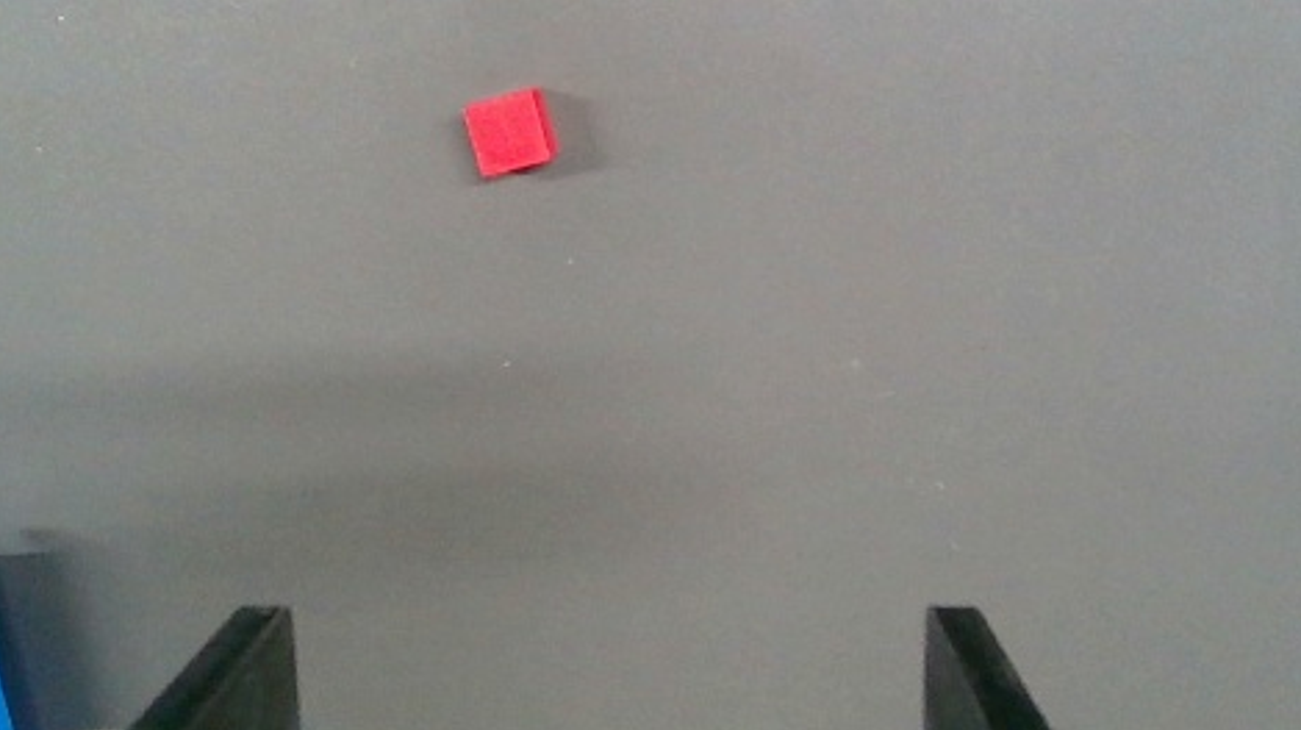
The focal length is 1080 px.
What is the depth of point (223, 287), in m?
0.580
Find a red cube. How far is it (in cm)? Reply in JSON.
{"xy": [509, 134], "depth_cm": 55.0}
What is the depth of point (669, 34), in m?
0.553
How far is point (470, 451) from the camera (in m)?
0.595
